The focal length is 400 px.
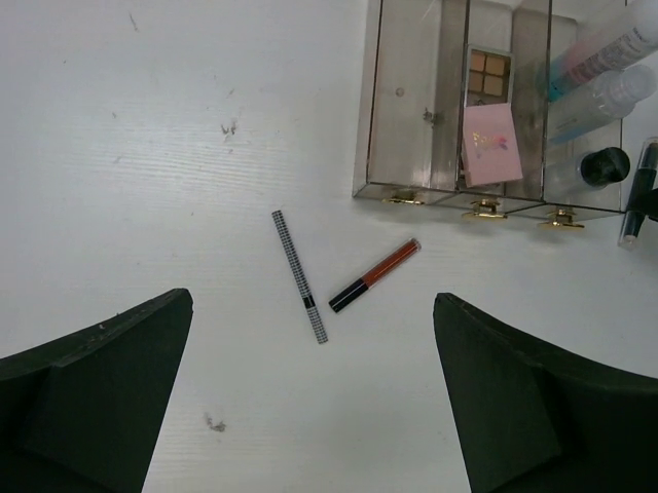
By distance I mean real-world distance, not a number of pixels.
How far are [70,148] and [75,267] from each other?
10.7 centimetres

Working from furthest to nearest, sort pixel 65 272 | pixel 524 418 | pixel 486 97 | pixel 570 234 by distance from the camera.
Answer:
1. pixel 570 234
2. pixel 486 97
3. pixel 65 272
4. pixel 524 418

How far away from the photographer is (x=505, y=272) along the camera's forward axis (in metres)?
0.403

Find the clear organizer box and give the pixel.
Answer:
[405,123]

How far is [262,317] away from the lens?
36.9 cm

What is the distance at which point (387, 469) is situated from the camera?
0.376 m

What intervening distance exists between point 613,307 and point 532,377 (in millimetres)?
430

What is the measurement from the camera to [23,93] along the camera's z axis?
13.89 inches

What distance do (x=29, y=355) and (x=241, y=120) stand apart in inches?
12.85

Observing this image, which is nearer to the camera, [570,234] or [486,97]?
[486,97]

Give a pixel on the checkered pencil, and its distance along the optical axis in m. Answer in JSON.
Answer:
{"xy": [298, 275], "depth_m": 0.370}

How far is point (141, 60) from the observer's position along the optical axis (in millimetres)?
368

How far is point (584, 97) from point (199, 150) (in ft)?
1.112

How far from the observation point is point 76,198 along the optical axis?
353 millimetres

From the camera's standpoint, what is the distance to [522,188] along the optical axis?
372mm

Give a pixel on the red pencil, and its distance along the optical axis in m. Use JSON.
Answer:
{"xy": [374, 275], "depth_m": 0.375}

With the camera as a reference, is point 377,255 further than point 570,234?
No

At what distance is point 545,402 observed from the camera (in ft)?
0.239

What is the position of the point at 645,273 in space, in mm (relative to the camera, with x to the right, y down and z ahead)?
(342, 22, 424)

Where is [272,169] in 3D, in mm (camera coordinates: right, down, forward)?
(-49, -78, 378)
